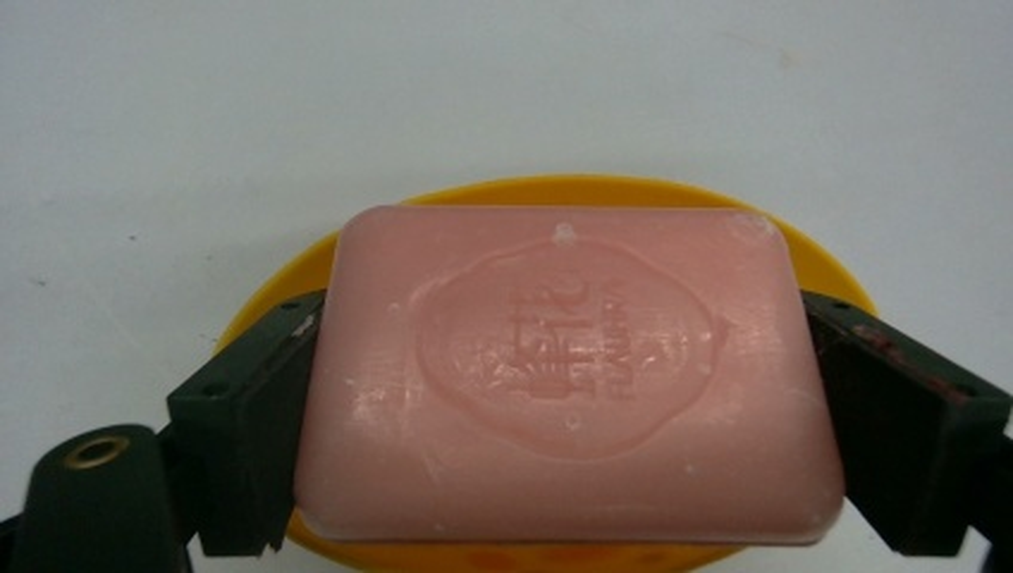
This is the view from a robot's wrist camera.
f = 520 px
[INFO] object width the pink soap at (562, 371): 5 cm.
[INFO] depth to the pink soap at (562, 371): 7 cm.
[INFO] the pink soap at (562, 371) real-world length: 7 cm.
